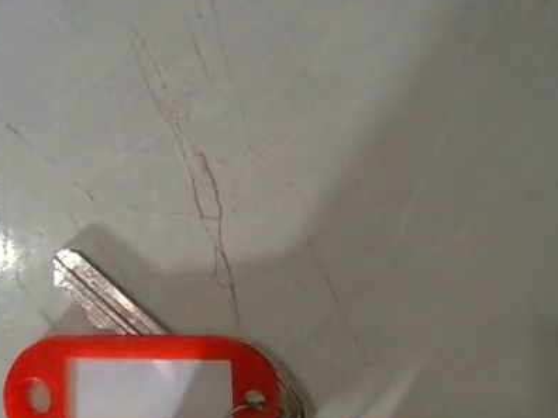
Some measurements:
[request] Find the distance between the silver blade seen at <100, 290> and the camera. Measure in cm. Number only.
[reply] 9.9
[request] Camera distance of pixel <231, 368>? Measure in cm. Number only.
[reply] 9.2
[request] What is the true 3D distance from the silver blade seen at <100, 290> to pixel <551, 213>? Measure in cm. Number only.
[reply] 8.1
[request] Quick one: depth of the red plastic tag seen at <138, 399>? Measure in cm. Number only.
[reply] 9.4
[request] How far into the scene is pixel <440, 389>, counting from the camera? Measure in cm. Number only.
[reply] 9.4
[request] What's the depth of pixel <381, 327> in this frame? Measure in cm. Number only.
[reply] 9.6
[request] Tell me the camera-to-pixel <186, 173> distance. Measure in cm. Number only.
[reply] 10.2
